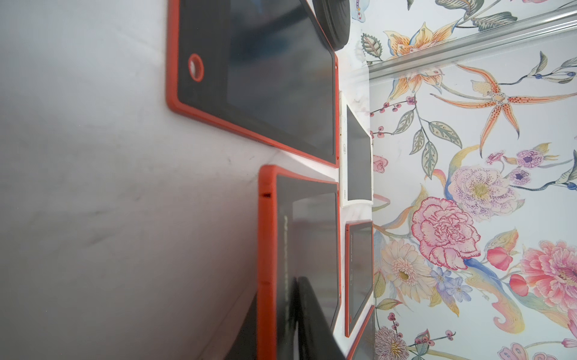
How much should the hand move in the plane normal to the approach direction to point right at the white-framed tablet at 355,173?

Right by 11.9 centimetres, down by 6.5 centimetres

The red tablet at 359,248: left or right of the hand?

Right

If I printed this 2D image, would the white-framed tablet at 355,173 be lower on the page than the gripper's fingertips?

No

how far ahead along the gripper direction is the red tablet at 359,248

19.6 centimetres

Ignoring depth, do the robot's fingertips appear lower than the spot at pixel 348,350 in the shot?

No

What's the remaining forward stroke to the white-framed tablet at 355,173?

24.8 centimetres

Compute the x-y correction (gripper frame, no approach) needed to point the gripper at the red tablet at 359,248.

Right by 12.7 centimetres, down by 17.4 centimetres

